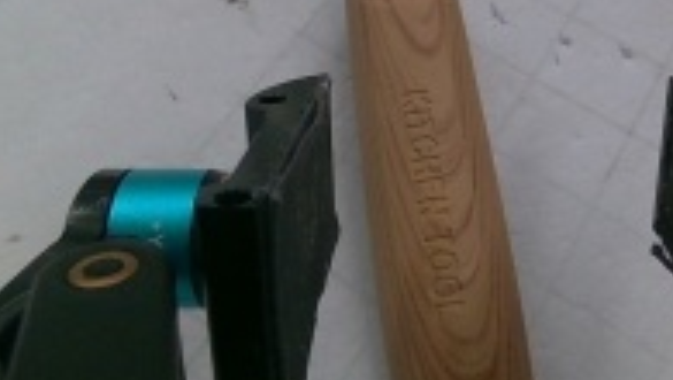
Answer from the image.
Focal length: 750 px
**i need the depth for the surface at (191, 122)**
15.2 cm

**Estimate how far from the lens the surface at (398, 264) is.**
12.2 cm

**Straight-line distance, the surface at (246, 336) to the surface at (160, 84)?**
9.1 cm

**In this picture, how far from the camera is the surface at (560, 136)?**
15.1 cm

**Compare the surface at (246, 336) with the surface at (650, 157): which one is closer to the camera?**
The surface at (246, 336)

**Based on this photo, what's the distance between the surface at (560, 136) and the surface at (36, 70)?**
10.8 cm

